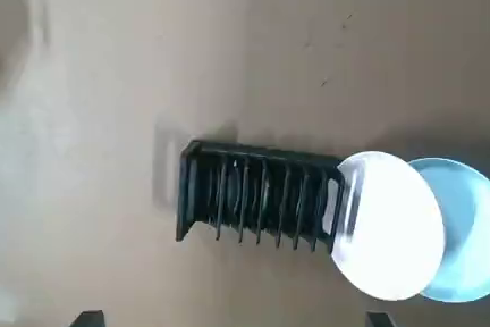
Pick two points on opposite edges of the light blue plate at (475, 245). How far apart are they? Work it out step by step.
Physical size ≈ 17.0 cm
Edges: (461, 163), (473, 300)
Size in the image = √((473 − 461)² + (300 − 163)²) = 138 px
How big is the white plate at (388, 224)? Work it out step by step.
Physical size ≈ 17.8 cm
Edges: (383, 299), (396, 157)
Size in the image = √((396 − 383)² + (299 − 157)²) = 143 px
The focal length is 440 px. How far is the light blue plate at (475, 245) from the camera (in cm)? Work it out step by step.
Depth = focal length × physical size / size in the image = 440 × 17.0 / 138 = 54.2 cm
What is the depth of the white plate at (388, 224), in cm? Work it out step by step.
Depth = focal length × physical size / size in the image = 440 × 17.8 / 143 = 54.8 cm
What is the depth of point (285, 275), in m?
0.67
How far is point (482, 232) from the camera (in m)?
0.54
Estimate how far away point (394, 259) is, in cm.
55.2
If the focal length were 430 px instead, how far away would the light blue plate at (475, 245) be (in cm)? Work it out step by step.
Depth = focal length × physical size / size in the image = 430 × 17.0 / 138 = 53.0 cm
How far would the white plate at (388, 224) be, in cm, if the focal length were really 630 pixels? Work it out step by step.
Depth = focal length × physical size / size in the image = 630 × 17.8 / 143 = 78.4 cm
